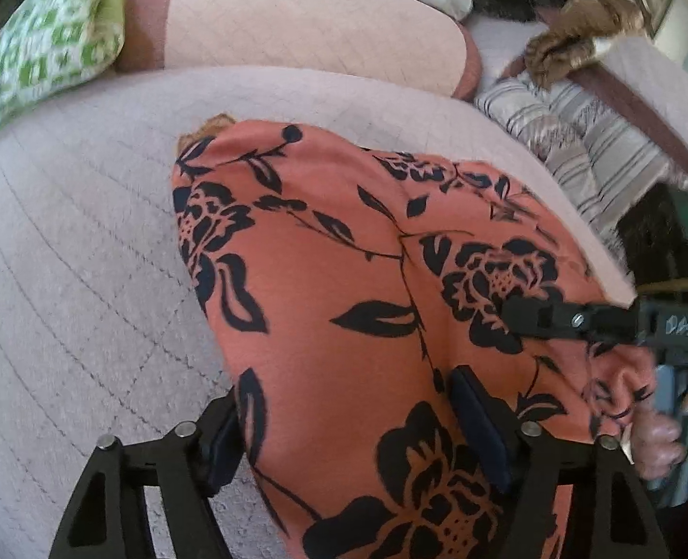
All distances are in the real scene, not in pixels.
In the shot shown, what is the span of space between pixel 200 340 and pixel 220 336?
4.7 cm

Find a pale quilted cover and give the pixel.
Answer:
[67,259]

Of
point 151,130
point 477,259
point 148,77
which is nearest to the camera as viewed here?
point 477,259

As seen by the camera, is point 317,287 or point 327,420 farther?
point 317,287

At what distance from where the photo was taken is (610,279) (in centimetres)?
36.0

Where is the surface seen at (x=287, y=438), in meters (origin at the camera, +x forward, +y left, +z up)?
(0.071, 0.016, -0.043)

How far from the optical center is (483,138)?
1.444 ft

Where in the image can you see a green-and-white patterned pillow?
(43, 42)

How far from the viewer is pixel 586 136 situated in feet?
1.52

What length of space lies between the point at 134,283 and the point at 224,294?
79mm

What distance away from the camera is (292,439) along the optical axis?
7.1 centimetres

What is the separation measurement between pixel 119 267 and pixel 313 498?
0.15m

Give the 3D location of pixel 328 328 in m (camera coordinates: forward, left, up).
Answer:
(0.089, 0.005, -0.015)

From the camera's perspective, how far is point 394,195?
0.16 metres

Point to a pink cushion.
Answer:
(285, 23)

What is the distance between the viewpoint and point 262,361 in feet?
0.27

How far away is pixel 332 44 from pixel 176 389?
56.5cm

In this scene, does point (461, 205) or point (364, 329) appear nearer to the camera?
point (364, 329)

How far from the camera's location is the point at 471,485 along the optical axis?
0.08m

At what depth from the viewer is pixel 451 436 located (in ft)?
0.29
